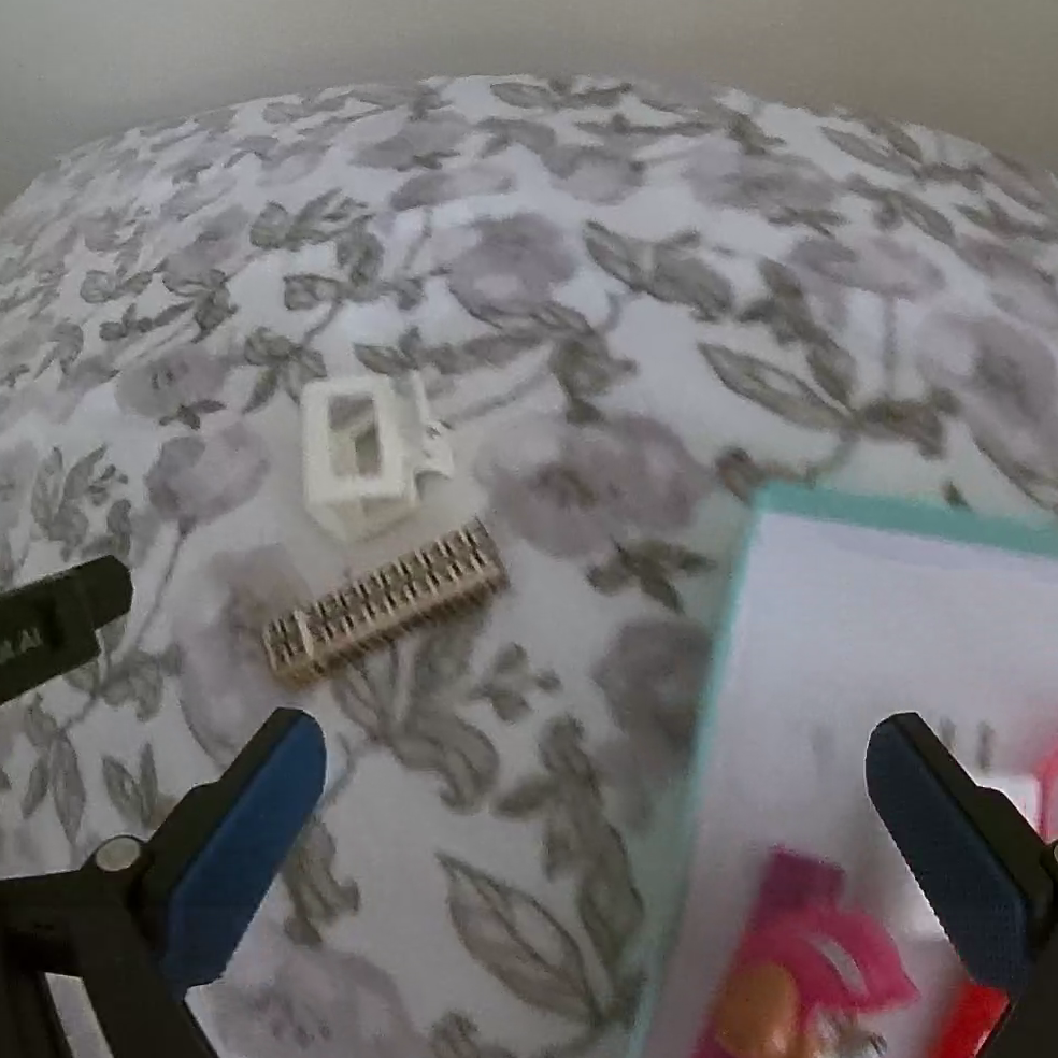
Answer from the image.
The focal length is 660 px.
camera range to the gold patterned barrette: 0.19 metres
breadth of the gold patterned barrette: 0.02 metres
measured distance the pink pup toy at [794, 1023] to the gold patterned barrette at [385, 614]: 0.15 metres
